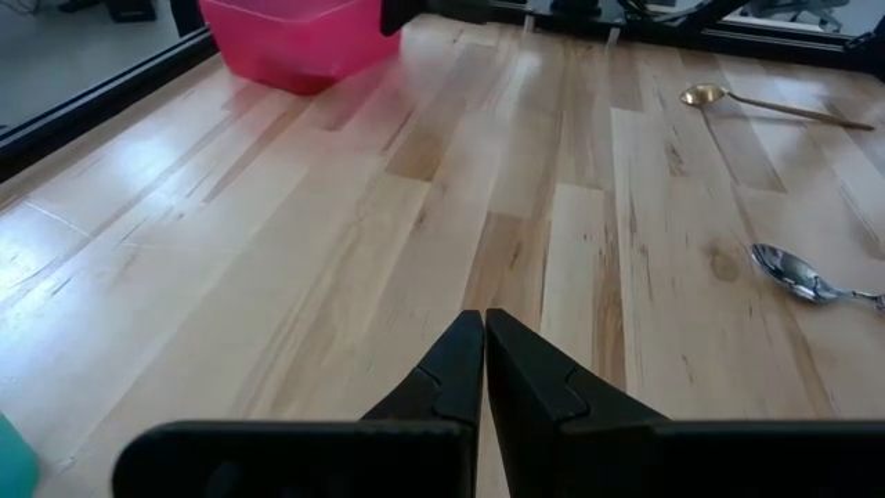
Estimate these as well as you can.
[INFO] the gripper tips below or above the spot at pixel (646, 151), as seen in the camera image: below
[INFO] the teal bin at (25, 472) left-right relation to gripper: left
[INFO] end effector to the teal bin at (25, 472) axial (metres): 0.03
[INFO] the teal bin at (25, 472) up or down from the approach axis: down
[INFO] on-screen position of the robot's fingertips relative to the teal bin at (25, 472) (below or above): above
